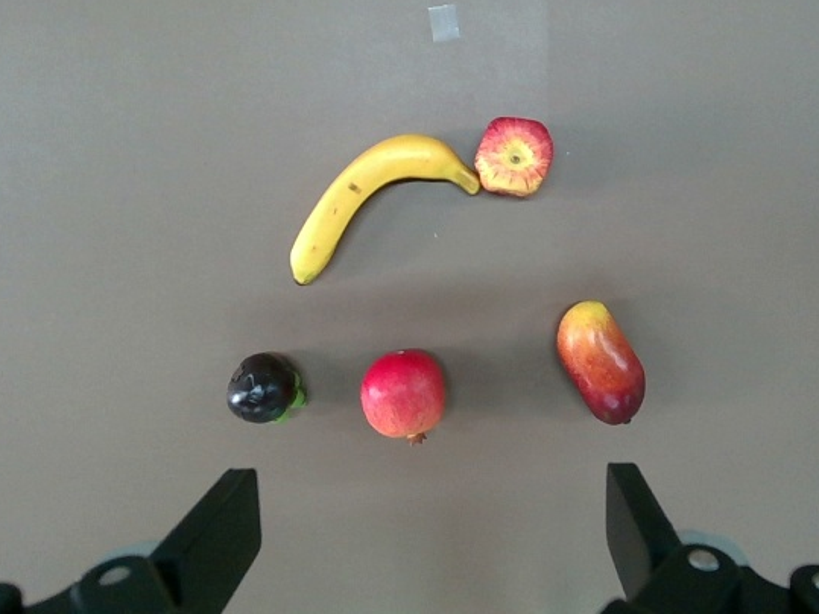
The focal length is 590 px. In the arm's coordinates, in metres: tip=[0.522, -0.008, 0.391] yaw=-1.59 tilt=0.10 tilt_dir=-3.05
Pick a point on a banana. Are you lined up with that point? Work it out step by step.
Banana: at (403, 157)
Spot straight below the gripper: (458, 244)
Gap right in the picture ~ -0.044 m
Gap up in the picture ~ 0.083 m
Picture right, in the arm's axes = (cos(yaw), sin(yaw)) = (cos(-1.59), sin(-1.59)) = (-0.019, -1.000)
Picture up, in the arm's axes = (-sin(yaw), cos(yaw)) = (1.000, -0.019)
Move = gap right * picture right + gap up * picture up = -0.044 * (-0.019, -1.000) + 0.083 * (1.000, -0.019) = (0.084, 0.042) m
Goal = tip + move = (0.522, -0.008) + (0.084, 0.042) = (0.606, 0.034) m
Length of the move = sqrt(0.084**2 + 0.042**2) = 0.094 m
Lined up (within 0.02 m)? 0.094 >= 0.02, so no
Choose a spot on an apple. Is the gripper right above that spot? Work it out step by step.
Apple: at (515, 154)
Spot straight below the gripper: (458, 244)
Gap right in the picture ~ 0.050 m
Gap up in the picture ~ 0.084 m
Picture right, in the arm's axes = (cos(yaw), sin(yaw)) = (cos(-1.59), sin(-1.59)) = (-0.019, -1.000)
Picture up, in the arm's axes = (-sin(yaw), cos(yaw)) = (1.000, -0.019)
Move = gap right * picture right + gap up * picture up = 0.050 * (-0.019, -1.000) + 0.084 * (1.000, -0.019) = (0.083, -0.052) m
Goal = tip + move = (0.522, -0.008) + (0.083, -0.052) = (0.605, -0.060) m
Length of the move = sqrt(0.083**2 + (-0.052)**2) = 0.098 m
Lined up (within 0.02 m)? 0.098 >= 0.02, so no
